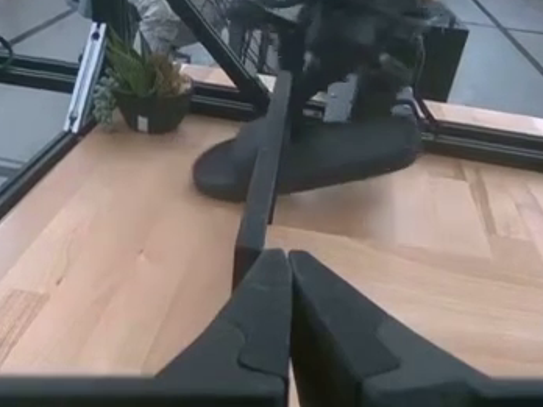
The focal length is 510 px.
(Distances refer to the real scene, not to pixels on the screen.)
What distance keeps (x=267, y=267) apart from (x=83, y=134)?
1.862 ft

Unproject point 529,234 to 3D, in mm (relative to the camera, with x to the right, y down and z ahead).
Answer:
(267, 32, 540)

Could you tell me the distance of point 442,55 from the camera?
241.1cm

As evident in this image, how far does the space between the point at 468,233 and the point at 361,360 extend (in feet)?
1.644

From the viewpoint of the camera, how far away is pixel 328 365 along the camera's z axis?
0.243ft

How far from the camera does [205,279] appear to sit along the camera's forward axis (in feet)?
1.386

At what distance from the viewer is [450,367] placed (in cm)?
6.3

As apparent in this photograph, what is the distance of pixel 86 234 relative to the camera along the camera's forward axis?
0.450m

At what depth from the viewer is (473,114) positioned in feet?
2.562

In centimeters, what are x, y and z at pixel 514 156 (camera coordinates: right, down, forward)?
(30.9, -6.0, 66.1)

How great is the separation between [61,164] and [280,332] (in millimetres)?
531

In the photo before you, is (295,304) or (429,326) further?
(429,326)

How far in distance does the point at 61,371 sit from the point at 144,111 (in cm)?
35.3

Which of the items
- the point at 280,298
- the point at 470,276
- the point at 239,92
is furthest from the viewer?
the point at 239,92

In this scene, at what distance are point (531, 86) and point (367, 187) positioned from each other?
331.5 centimetres

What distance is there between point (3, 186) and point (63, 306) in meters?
0.183

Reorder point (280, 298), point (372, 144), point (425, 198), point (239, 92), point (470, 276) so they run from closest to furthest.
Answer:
1. point (280, 298)
2. point (470, 276)
3. point (372, 144)
4. point (425, 198)
5. point (239, 92)

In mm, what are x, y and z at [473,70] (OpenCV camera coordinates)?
(1380, -912, 3530)

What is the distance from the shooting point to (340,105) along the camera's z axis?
687 mm

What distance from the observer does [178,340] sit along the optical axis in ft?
1.202

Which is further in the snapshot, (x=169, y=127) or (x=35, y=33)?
(x=35, y=33)

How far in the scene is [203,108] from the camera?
0.679 m

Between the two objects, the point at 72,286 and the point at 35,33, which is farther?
the point at 35,33
